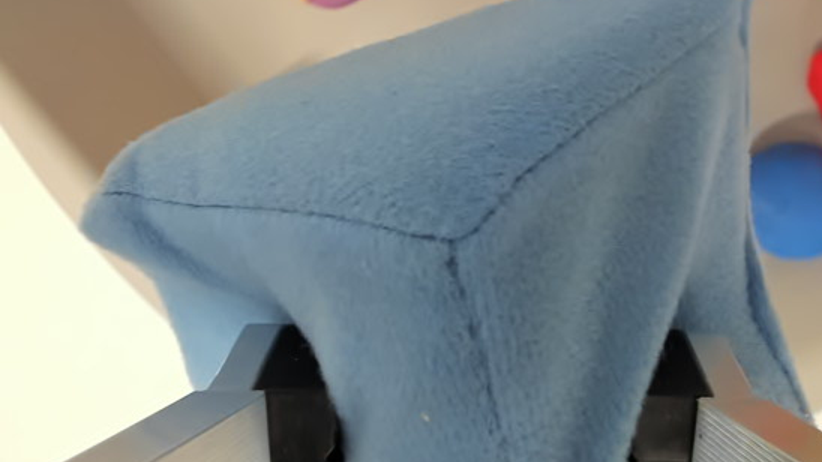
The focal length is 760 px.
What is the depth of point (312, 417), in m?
0.090
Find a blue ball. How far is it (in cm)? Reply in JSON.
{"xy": [804, 191], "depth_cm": 38.1}
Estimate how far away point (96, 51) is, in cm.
36.6
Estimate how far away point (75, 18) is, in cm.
36.6
